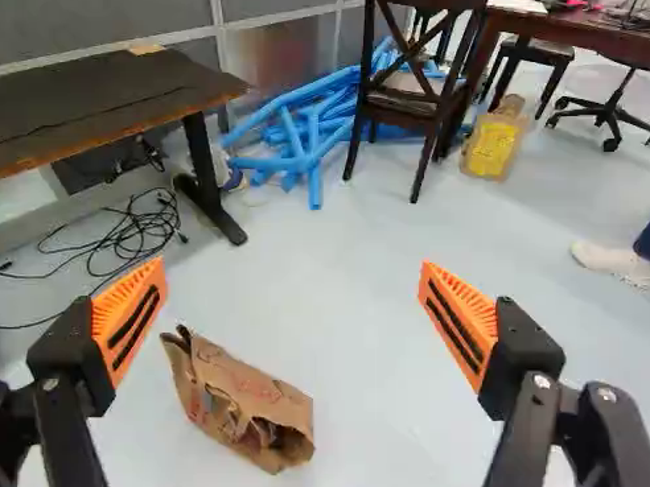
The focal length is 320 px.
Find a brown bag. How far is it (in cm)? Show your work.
Location: (239, 396)
Edge pixels: (168, 358), (314, 450)
Span in the image = √((314 - 168)² + (450 - 358)²) = 173 px
Actual span ≈ 35.4 cm
Distance = focal length · actual span / span in the image = 320 · 35.4 / 173 = 65.5 cm
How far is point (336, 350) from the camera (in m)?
1.00
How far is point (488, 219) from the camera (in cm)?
145.5
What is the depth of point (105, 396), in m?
0.12
